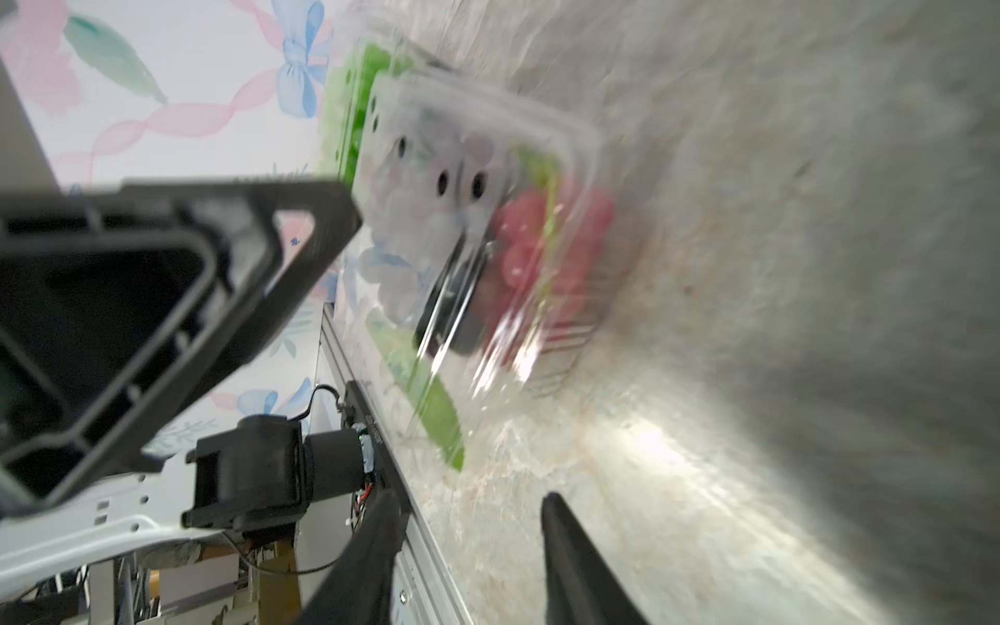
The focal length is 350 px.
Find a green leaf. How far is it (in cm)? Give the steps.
Position in the image: (99, 44)
Endpoints: (107, 76), (128, 43)
Span in pixels = sqrt((128 - 107)^2 + (76 - 43)^2) = 39 px
Physical span ≈ 4.5 cm
Depth = focal length * physical span / span in pixels = 350 * 4.5 / 39 = 40.4 cm
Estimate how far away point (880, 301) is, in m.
0.087
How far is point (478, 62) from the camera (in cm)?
23.5
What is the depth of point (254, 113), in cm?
50.6
